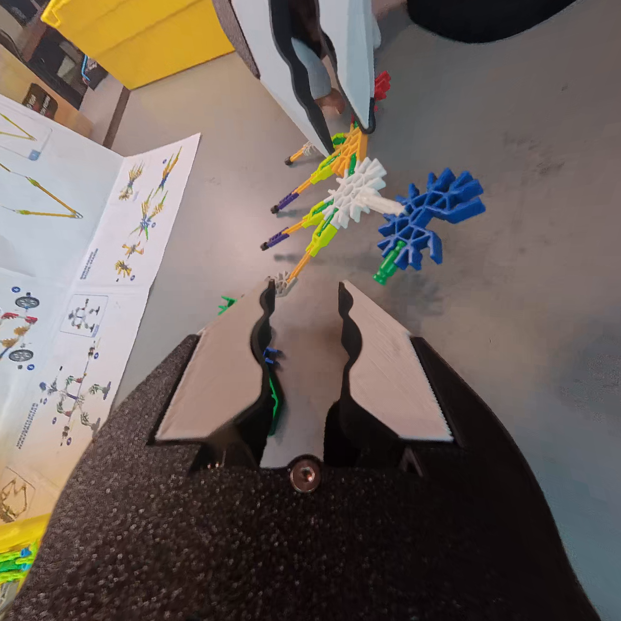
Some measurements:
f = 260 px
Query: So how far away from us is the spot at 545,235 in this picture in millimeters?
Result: ~132 millimeters
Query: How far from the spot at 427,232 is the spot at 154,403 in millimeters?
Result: ~101 millimeters
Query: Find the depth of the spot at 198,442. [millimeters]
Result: ~62 millimeters
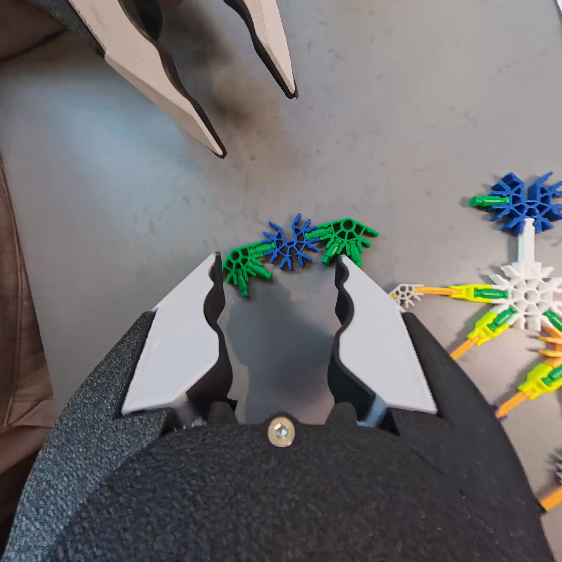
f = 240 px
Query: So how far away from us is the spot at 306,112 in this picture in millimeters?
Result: ~163 millimeters
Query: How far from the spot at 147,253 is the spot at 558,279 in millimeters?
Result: ~256 millimeters
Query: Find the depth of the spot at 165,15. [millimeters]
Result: ~184 millimeters
